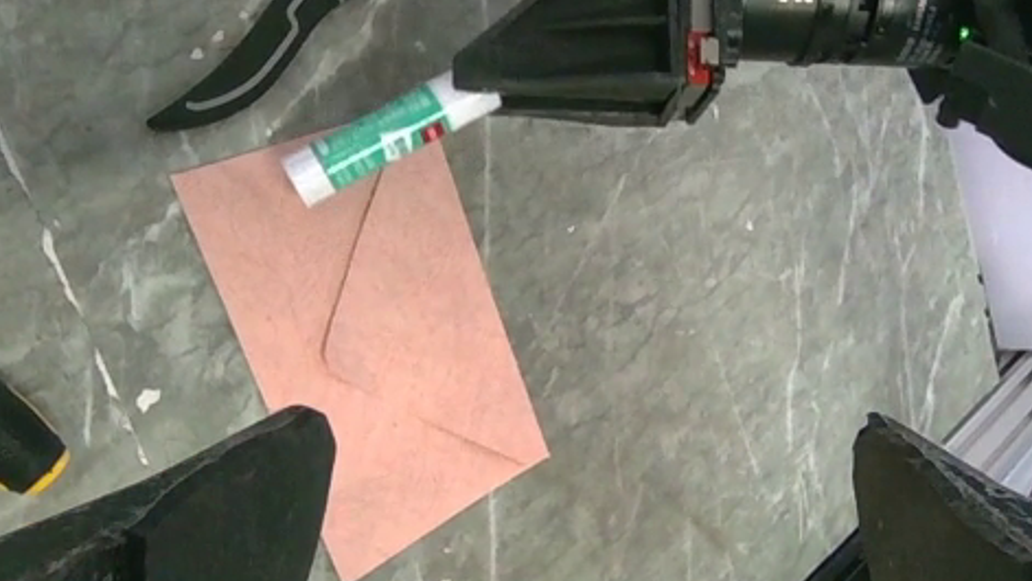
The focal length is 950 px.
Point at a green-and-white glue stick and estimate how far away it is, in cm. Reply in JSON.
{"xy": [434, 108], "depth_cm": 34.0}
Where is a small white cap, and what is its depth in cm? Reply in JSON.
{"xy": [305, 169], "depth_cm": 33.0}
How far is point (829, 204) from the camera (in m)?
0.60
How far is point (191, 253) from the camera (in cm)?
32.9
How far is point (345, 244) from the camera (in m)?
0.37
